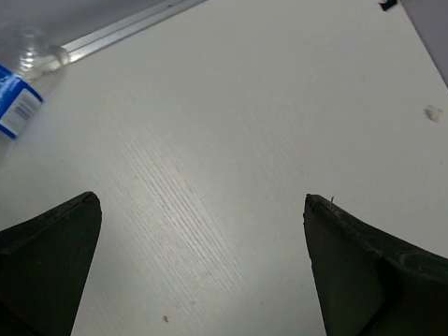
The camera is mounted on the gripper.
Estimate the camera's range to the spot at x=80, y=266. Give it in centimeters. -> Roughly 12.8cm
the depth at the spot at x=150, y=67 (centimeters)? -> Roughly 36.8cm
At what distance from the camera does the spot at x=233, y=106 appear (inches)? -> Roughly 15.6in
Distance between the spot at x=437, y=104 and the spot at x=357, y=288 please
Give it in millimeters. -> Roughly 510mm
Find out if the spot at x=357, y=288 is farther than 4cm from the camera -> Yep
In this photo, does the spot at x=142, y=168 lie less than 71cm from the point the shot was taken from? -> Yep
